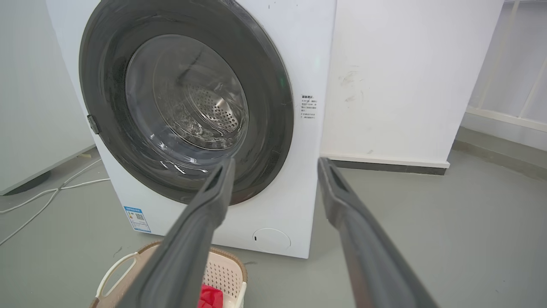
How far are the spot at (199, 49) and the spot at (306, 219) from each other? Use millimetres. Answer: 472 mm.
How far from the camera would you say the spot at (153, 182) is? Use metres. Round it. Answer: 0.55 m.
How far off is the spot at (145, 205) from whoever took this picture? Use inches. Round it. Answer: 26 in.
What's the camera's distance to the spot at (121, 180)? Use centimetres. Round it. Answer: 62 cm.
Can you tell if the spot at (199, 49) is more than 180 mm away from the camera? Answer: Yes.
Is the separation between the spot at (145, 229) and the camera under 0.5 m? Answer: No.
